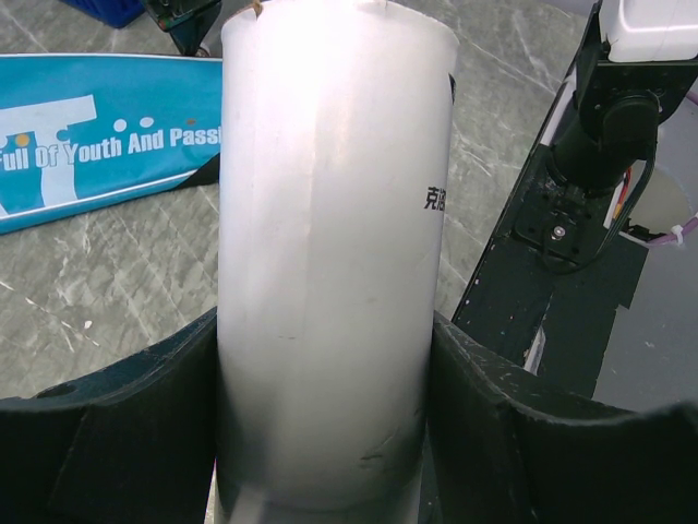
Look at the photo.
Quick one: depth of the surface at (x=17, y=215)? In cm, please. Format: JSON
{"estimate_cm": 36.5}
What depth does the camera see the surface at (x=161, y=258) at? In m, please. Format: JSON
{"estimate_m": 0.368}
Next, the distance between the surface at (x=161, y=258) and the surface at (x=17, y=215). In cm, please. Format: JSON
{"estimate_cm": 13.0}
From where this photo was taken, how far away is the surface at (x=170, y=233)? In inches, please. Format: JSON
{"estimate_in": 14.9}
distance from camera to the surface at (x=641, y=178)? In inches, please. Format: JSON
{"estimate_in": 14.1}
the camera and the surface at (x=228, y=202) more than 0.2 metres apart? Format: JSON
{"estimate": false}
